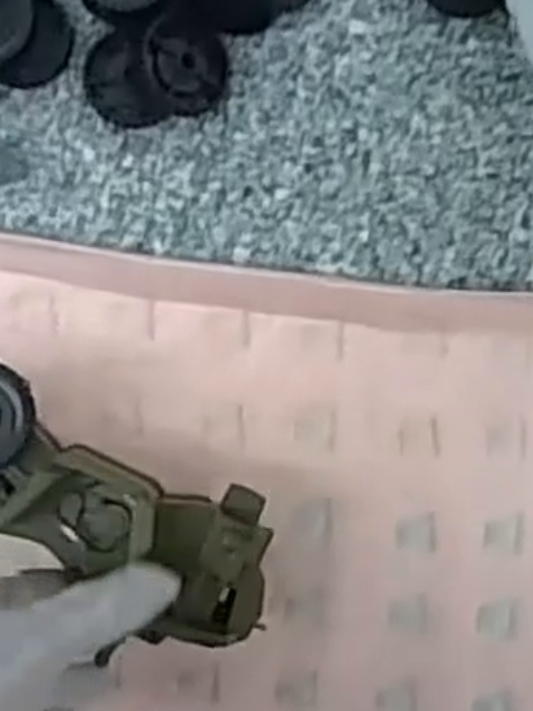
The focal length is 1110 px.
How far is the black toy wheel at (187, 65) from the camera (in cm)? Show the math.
Edges: (177, 13), (177, 116)
Real size ≈ 4.6 cm
Size in the image = 116 − 13 = 103 px
Distance = focal length × real size ÷ size in the image = 1110 × 4.6 ÷ 103 = 49.6 cm
